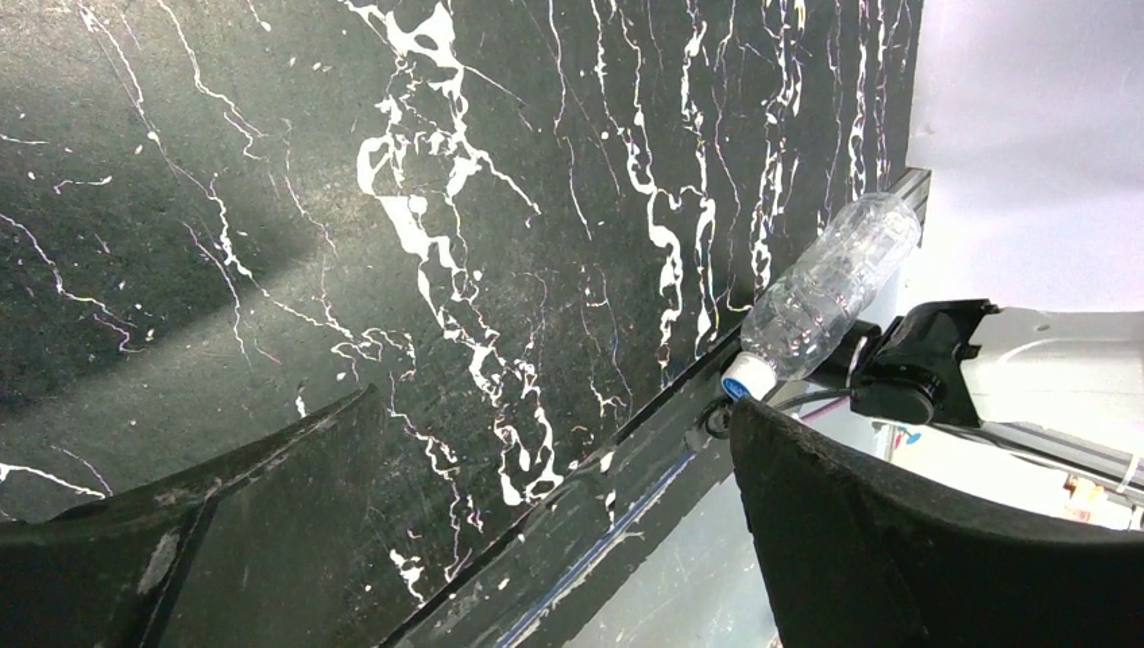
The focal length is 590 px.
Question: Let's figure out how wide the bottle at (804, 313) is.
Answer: About 6.0 cm across.

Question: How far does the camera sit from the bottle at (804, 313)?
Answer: 41.0 cm or so.

